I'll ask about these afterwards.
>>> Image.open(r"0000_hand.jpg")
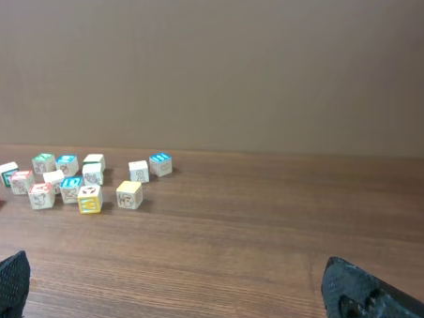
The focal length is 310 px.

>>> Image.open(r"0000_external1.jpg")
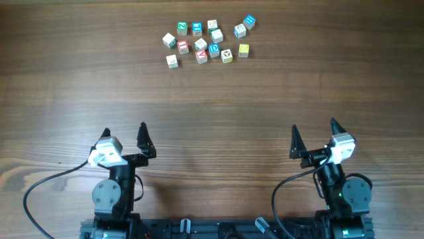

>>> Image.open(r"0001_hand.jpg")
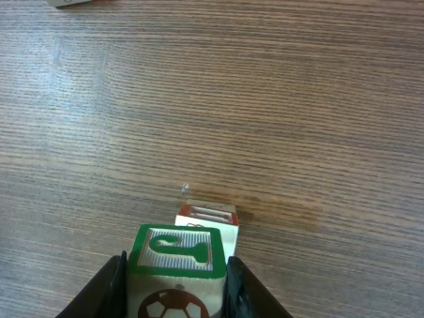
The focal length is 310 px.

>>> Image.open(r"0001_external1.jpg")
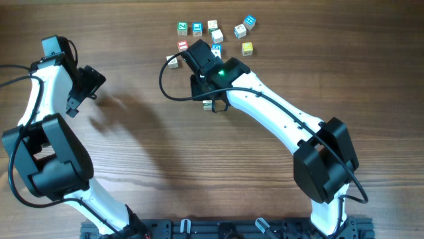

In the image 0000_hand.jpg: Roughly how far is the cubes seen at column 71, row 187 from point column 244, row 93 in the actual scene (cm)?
35.3 centimetres

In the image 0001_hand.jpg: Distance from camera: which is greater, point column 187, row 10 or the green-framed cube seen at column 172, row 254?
Point column 187, row 10

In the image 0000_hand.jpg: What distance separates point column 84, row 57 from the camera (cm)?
58.1 centimetres

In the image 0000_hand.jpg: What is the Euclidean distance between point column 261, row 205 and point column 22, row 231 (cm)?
34.1 centimetres

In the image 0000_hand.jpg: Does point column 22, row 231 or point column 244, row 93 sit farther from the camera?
Point column 244, row 93

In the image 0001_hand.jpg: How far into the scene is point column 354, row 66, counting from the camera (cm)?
19.7 centimetres

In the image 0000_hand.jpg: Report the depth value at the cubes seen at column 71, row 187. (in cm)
44.3 centimetres

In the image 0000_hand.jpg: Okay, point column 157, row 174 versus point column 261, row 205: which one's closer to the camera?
Point column 261, row 205

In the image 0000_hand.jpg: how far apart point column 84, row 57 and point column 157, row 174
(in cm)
28.1 centimetres

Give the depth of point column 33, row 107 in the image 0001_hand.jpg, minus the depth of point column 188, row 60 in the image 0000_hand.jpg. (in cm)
-36.5 centimetres

